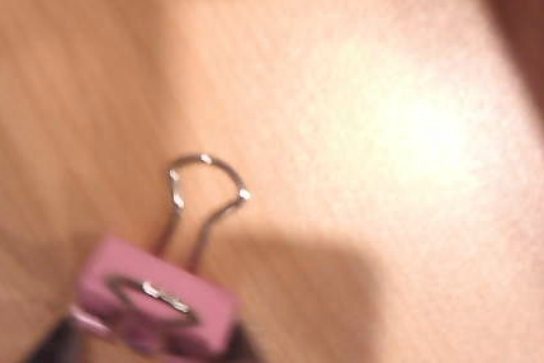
The distance from the camera to the pink clip comes out to 0.09 meters.
Before approaching the pink clip, the arm must first move 0.00 meters left and 0.01 meters up.
